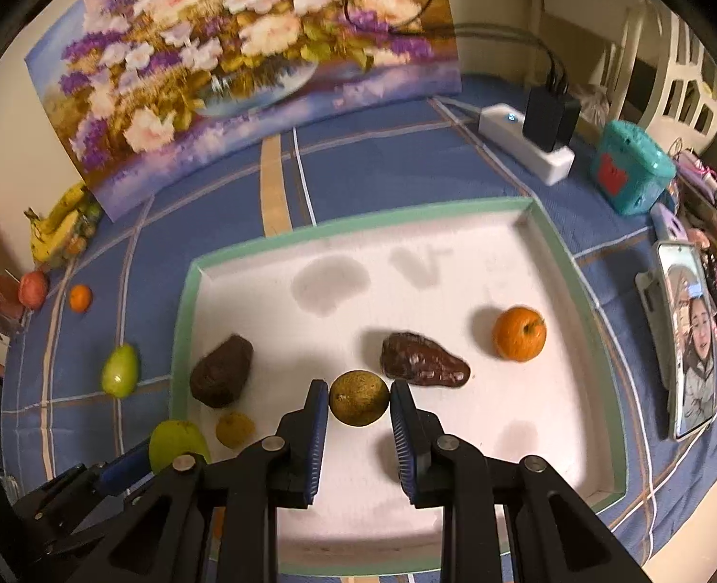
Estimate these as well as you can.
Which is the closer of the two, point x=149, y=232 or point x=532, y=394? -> Point x=532, y=394 is the nearer one.
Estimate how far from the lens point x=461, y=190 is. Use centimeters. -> Estimated at 24.7 cm.
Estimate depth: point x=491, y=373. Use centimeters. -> About 17.1 cm.
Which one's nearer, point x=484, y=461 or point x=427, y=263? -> Point x=484, y=461, it seems.
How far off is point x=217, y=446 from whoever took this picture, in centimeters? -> Close to 17.3 cm.
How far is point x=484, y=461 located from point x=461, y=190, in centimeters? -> 23.7 cm
